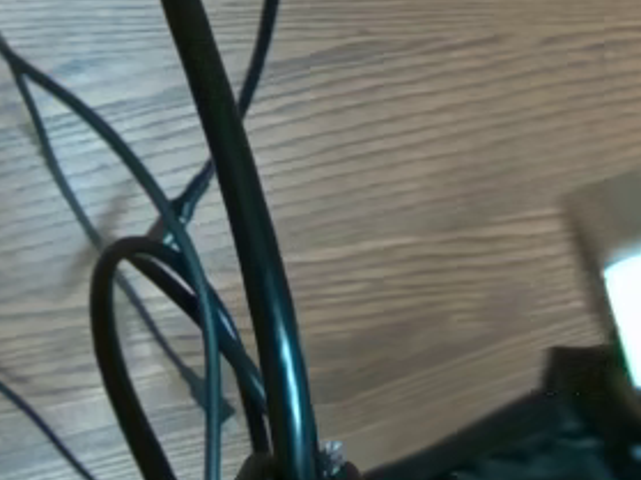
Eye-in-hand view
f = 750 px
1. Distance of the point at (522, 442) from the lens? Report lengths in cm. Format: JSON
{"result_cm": 20}
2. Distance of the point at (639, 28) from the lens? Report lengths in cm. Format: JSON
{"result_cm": 54}
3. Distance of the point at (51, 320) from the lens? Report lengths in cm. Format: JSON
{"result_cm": 38}
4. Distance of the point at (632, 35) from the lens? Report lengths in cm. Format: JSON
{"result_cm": 54}
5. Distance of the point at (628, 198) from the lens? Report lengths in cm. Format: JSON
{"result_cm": 18}
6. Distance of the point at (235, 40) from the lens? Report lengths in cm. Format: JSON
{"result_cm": 42}
